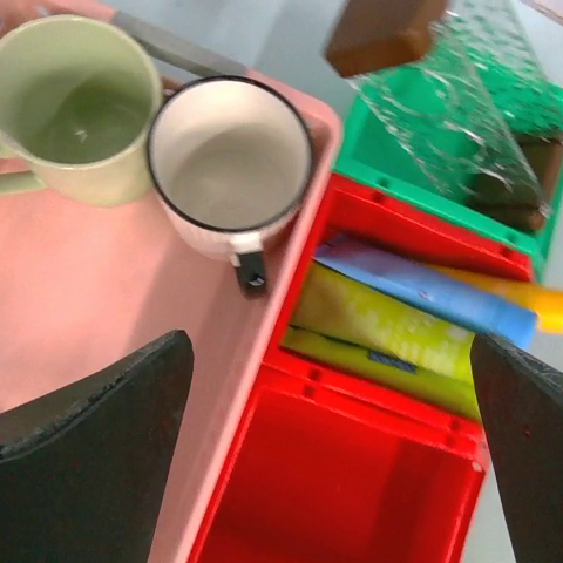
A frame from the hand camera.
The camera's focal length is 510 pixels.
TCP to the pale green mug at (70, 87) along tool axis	0.223 m
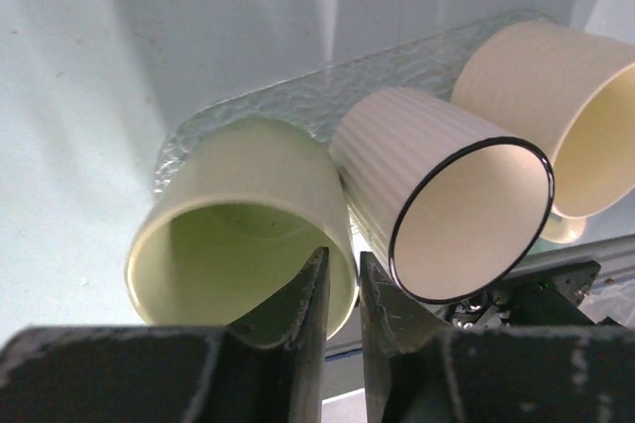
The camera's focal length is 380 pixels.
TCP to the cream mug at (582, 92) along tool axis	0.072 m
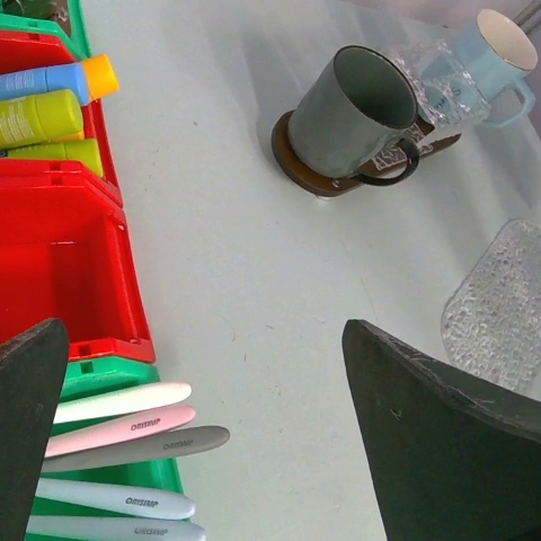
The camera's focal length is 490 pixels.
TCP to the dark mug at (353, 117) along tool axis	0.274 m
